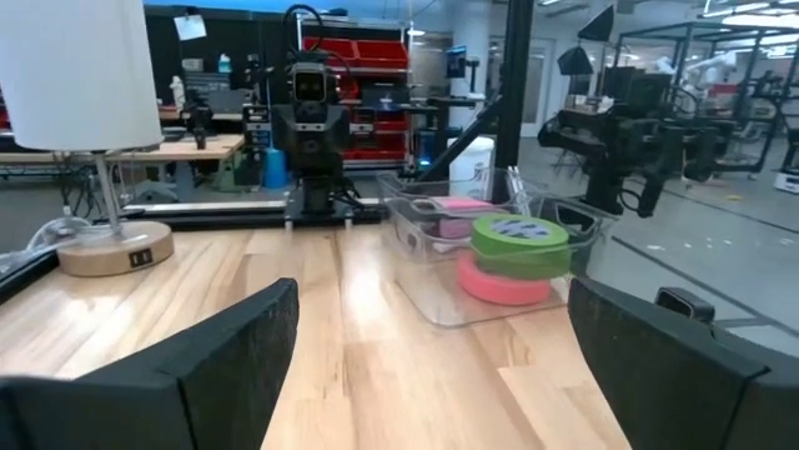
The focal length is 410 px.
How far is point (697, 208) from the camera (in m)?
3.99
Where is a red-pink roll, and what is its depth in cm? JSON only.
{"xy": [497, 289], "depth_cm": 49.6}
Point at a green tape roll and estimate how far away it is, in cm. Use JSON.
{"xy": [519, 243], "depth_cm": 48.4}
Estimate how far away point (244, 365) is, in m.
0.07
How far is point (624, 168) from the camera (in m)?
0.83
